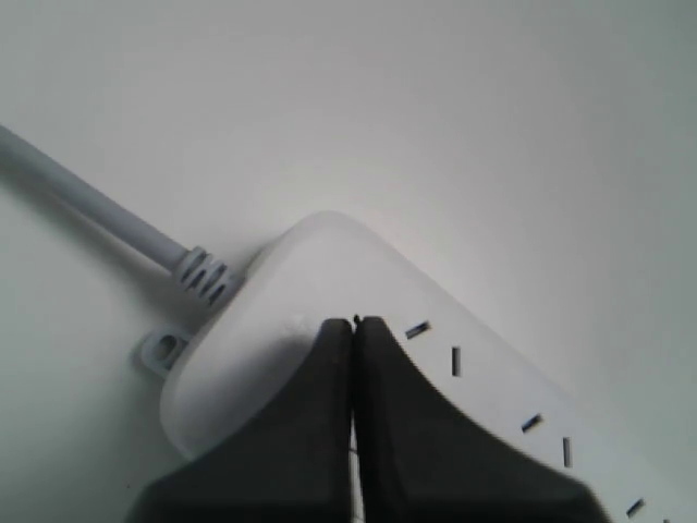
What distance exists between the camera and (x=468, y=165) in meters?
0.207

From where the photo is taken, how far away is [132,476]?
13.4 cm

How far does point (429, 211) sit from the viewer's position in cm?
19.4

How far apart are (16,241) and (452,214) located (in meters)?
0.137

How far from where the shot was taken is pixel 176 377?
0.381ft

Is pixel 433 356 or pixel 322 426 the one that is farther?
pixel 433 356

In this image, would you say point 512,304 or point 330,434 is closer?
point 330,434

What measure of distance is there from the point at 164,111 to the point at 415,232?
91 mm

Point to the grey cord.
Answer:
(99,208)

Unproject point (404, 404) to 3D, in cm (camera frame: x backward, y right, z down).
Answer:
(-8.0, 0.9, 2.5)

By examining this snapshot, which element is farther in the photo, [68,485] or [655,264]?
[655,264]

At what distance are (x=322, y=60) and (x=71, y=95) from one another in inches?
3.26

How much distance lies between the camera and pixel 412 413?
0.077 metres

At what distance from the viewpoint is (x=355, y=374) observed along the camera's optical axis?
3.96 inches

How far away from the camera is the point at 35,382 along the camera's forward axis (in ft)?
0.433

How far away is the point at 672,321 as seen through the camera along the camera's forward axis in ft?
0.759

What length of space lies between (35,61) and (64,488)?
113 mm

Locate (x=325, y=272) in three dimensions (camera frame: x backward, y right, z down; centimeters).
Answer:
(-13.3, -0.5, 0.9)
